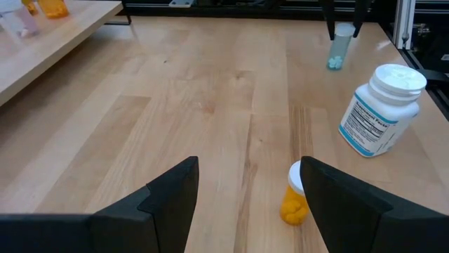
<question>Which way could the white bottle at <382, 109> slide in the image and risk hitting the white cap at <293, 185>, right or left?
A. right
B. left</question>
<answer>B</answer>
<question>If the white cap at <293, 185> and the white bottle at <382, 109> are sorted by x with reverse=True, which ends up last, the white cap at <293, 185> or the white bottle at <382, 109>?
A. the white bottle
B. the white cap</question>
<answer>B</answer>
